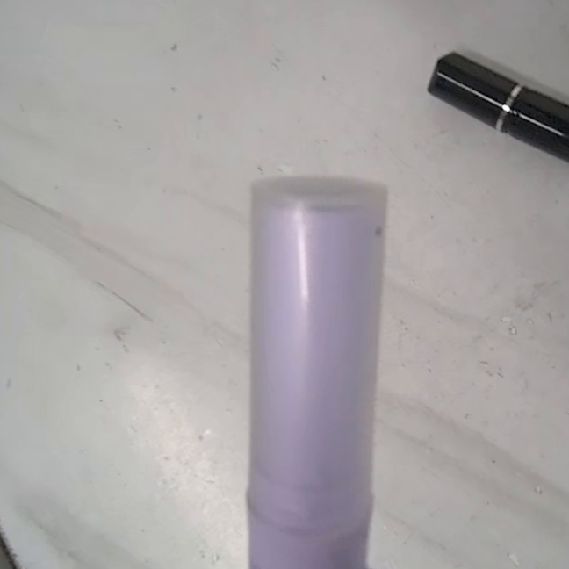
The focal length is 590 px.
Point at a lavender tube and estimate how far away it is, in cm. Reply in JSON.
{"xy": [319, 219], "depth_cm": 6.8}
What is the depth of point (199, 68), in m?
0.322
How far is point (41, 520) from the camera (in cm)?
30.3
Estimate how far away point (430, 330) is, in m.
0.263
